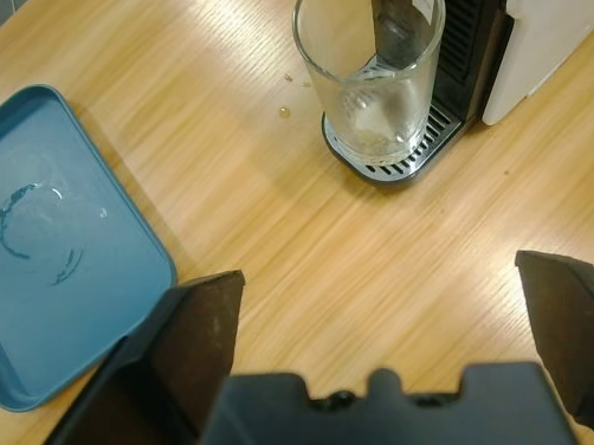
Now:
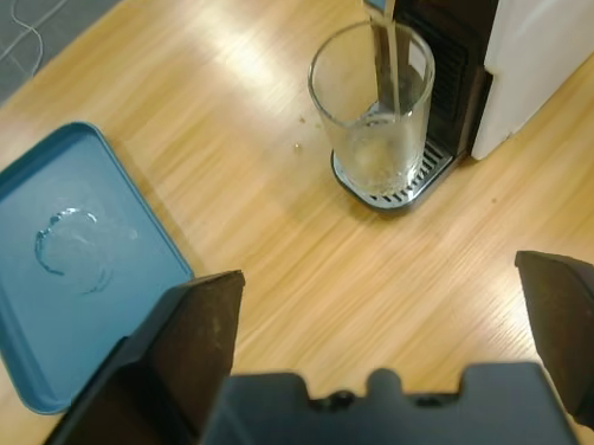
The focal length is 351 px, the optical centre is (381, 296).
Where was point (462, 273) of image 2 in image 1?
[469, 256]
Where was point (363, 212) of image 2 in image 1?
[360, 185]
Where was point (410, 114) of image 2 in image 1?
[413, 67]
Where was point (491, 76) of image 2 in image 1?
[512, 21]
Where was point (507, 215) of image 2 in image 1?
[519, 191]
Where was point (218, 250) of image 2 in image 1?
[197, 229]
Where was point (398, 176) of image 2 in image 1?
[398, 144]
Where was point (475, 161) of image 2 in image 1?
[485, 127]
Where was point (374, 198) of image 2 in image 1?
[371, 169]
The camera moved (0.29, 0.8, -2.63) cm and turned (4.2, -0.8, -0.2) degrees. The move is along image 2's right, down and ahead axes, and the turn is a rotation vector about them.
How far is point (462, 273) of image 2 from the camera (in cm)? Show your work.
Same point in image 1: (469, 256)
Lens distortion: small
Corrected for the turn = (469, 256) rotated by (-4.2, 0.8, 0.2) degrees = (474, 282)
Shift in x = 474 - 462 = 12 px
Pixels from centre = 474 - 381 = 93 px
Depth = (focal length * move right - pixels from centre * move ahead) / shift = (351 * 0.29 - 93 * (-2.63)) / 12 = (101.79 - (-244.59)) / 12 = 346.38 / 12 = 28.9 cm
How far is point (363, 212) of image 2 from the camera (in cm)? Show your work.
Same point in image 1: (360, 185)
Lens distortion: small
Corrected for the turn = (360, 185) rotated by (-4.2, 0.8, 0.2) degrees = (366, 213)
Shift in x = 366 - 363 = 3 px, too small to triangulate
Depth: about 30.1 cm
